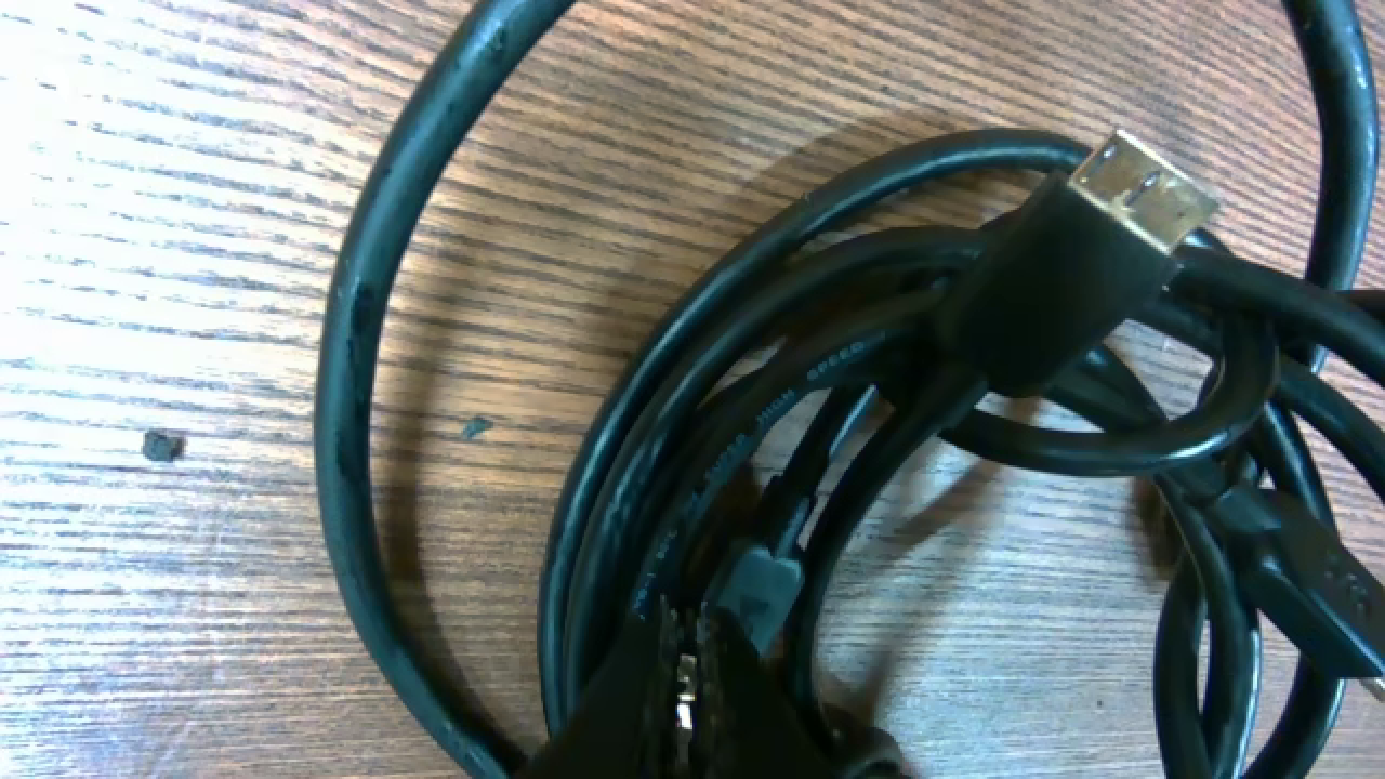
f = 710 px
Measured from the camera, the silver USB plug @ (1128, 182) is 67 mm away.
